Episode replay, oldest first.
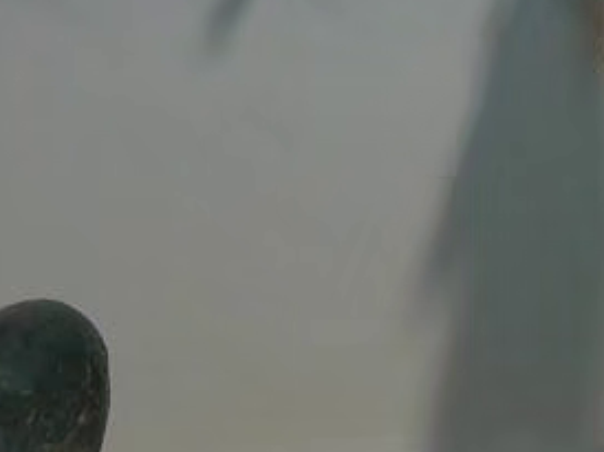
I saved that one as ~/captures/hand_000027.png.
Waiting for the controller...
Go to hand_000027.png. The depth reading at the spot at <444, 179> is 0.212 metres.
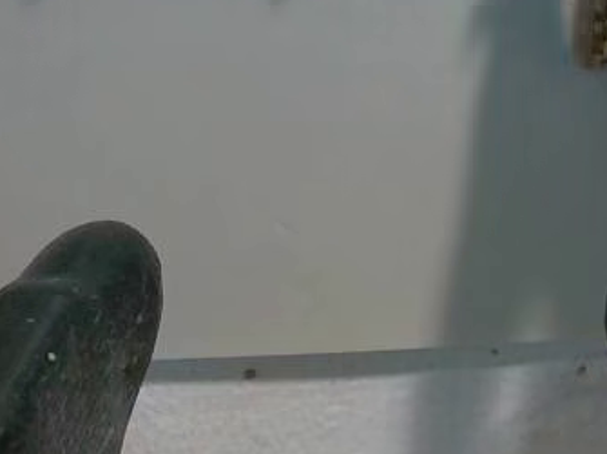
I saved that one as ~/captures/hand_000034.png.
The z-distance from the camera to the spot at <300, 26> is 0.192 metres.
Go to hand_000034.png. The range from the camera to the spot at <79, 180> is 0.204 metres.
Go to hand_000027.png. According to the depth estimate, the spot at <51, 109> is 0.196 metres from the camera.
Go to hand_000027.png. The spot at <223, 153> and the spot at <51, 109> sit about 0.038 metres from each other.
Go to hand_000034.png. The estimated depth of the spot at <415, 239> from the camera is 0.221 metres.
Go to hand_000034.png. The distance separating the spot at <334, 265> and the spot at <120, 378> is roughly 0.140 metres.
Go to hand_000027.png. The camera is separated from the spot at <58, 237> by 0.205 metres.
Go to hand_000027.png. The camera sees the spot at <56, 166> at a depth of 0.200 metres.
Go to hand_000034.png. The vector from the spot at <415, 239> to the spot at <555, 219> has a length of 0.044 metres.
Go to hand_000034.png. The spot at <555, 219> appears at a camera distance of 0.223 metres.
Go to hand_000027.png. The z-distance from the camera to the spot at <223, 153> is 0.204 metres.
